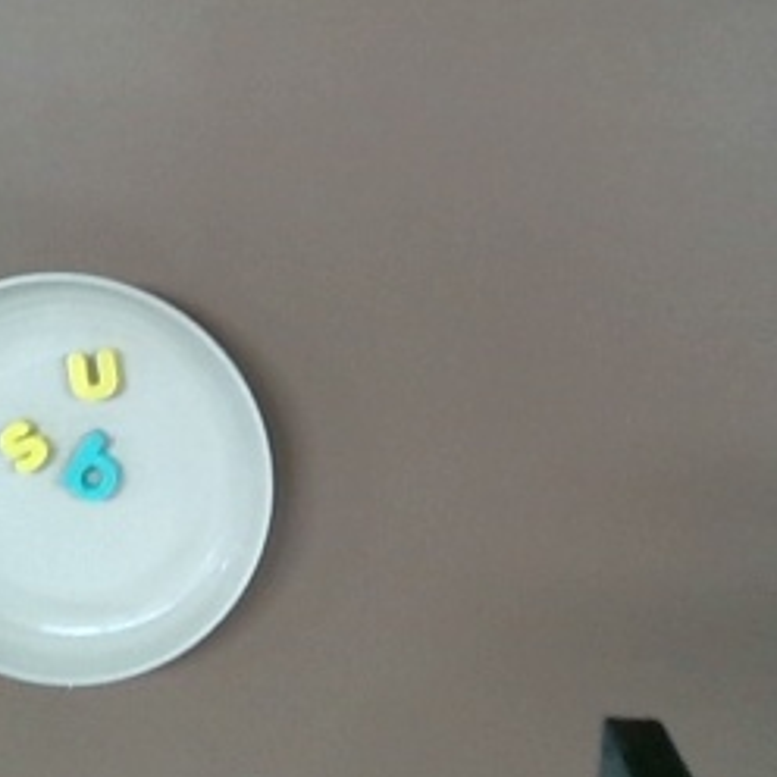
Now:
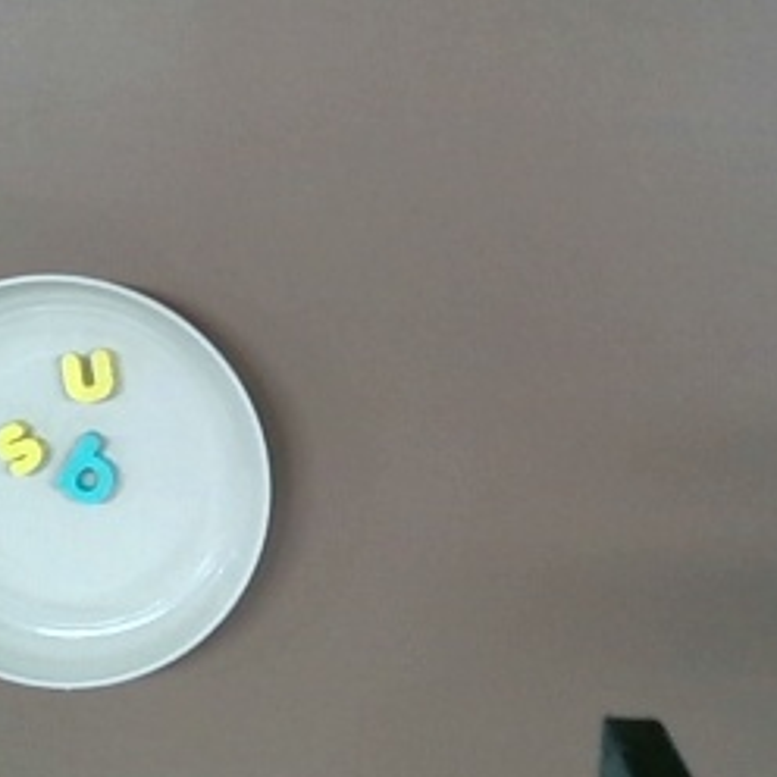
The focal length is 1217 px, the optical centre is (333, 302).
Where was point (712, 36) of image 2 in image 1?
[708, 42]
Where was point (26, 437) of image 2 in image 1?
[31, 434]
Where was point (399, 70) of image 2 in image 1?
[401, 75]
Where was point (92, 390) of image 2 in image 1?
[97, 388]
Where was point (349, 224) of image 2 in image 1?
[351, 225]
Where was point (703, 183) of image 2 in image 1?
[699, 187]
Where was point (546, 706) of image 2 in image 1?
[545, 706]
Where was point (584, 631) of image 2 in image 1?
[583, 630]
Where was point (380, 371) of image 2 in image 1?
[382, 371]
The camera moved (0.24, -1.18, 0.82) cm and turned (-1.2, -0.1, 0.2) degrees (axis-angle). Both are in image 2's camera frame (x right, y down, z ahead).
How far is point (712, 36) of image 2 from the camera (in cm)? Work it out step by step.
Match in image 1: (708, 42)
Lens distortion: small
Corrected for the turn = (708, 42) rotated by (1.2, 0.1, -0.2) degrees = (711, 14)
Shift in y = 14 − 36 = -22 px
Pixels from centre = 14 − 302 = -288 px
Depth = (focal length × move down − pixels from centre × move ahead) / shift = (1217 × (-1.18) − (-288) × 0.82) / (-22) = (-1436.06 − (-236.16)) / (-22) = -1199.9 / (-22) = 54.5 cm
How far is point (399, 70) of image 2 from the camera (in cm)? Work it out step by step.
Match in image 1: (401, 75)
Lens distortion: small
Corrected for the turn = (401, 75) rotated by (1.2, 0.1, -0.2) degrees = (403, 48)
Shift in y = 48 − 70 = -22 px
Pixels from centre = 48 − 302 = -254 px
Depth = (focal length × move down − pixels from centre × move ahead) / shift = (1217 × (-1.18) − (-254) × 0.82) / (-22) = (-1436.06 − (-208.28)) / (-22) = -1227.78 / (-22) = 55.8 cm
